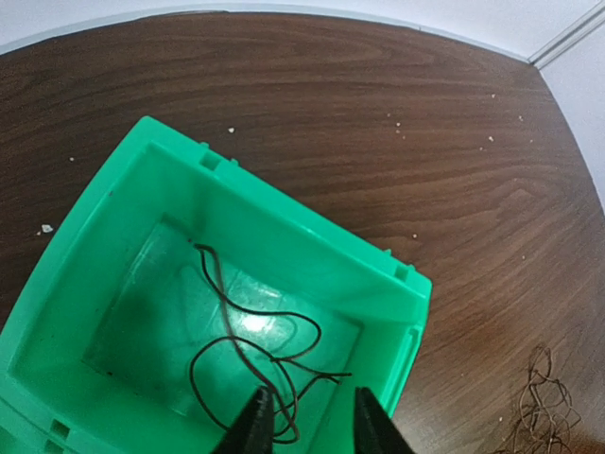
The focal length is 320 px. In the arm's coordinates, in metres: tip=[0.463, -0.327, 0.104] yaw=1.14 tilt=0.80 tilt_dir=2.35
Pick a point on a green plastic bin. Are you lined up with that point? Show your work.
Green plastic bin: at (114, 314)
Going straight down, the gripper lands at: (261, 372)
Error right in the image ≈ -0.087 m
Error up in the image ≈ 0.026 m
Image right, in the arm's axes = (cos(yaw), sin(yaw)) = (cos(1.14), sin(1.14)) = (0.418, 0.909)
Image up, in the arm's axes = (-sin(yaw), cos(yaw)) = (-0.909, 0.418)
Move = error right · image right + error up · image up = -0.087 · (0.418, 0.909) + 0.026 · (-0.909, 0.418) = (-0.060, -0.068) m
New position = tip + move = (0.463, -0.327) + (-0.060, -0.068) = (0.403, -0.395) m
Length of the move = √((-0.060)² + (-0.068)²) = 0.091 m
Lined up (within 0.02 m)? 0.091 ≥ 0.02, so no
